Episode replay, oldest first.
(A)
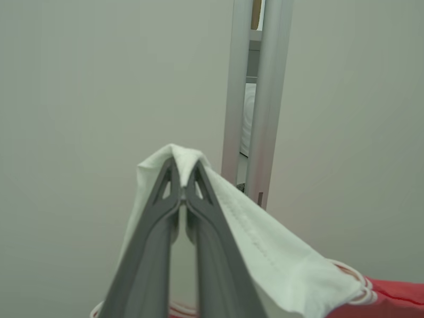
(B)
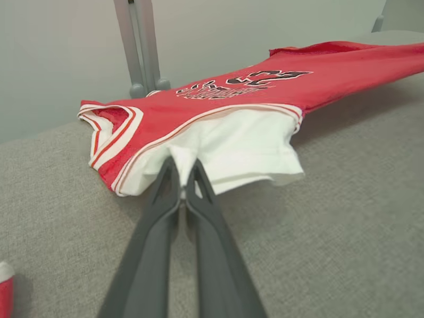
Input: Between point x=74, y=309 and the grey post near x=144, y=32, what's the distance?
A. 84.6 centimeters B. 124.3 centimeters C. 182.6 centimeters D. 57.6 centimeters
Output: D
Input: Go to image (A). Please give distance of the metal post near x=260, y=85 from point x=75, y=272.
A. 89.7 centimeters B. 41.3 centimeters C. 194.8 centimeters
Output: B
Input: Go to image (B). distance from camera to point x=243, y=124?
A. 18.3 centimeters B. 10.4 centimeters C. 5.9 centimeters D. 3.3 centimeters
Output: A
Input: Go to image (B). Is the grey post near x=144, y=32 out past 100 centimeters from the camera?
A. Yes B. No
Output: B
